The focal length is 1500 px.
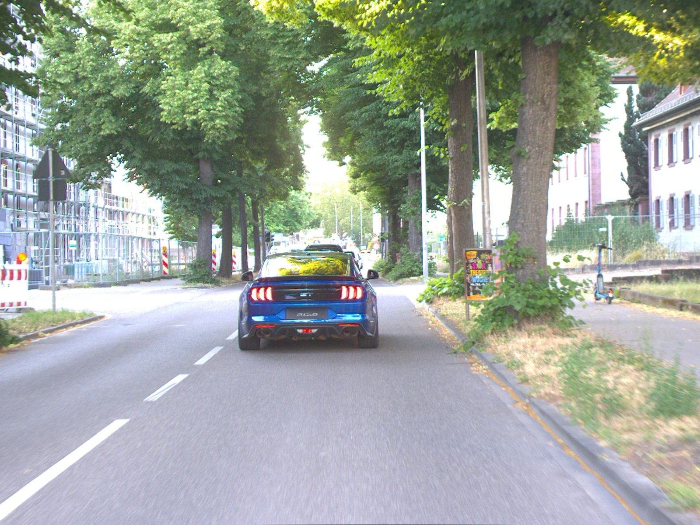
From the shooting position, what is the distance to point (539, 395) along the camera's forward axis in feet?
46.9

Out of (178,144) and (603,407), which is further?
(178,144)

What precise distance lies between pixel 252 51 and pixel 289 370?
4166 centimetres

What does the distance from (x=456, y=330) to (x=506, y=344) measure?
658cm

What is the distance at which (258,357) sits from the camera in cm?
2033

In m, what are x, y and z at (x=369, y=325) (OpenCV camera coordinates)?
(0.25, 0.81, 19.40)

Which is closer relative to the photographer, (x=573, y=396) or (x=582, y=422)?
(x=582, y=422)

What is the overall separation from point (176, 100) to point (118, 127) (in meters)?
3.00

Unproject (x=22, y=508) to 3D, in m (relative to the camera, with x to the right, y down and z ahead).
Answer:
(-1.93, 1.43, 8.84)

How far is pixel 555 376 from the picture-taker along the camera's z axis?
15741mm

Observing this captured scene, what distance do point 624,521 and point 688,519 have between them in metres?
0.74

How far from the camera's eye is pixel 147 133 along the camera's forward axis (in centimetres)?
5976

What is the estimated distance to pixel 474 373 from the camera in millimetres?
17491

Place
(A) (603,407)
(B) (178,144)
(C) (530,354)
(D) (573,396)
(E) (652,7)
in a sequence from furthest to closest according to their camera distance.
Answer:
(B) (178,144) → (E) (652,7) → (C) (530,354) → (D) (573,396) → (A) (603,407)

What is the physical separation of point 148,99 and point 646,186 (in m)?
29.3

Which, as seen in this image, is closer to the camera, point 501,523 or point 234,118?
point 501,523

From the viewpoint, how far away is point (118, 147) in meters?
59.3

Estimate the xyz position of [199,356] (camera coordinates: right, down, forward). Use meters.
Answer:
(-2.08, 1.30, 20.79)

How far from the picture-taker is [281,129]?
68.7 metres

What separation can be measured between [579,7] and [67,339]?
11.7m

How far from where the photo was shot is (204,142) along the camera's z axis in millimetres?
59727

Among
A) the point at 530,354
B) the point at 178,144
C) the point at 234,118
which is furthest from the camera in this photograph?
the point at 178,144

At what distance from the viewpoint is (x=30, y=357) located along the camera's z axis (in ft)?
72.1
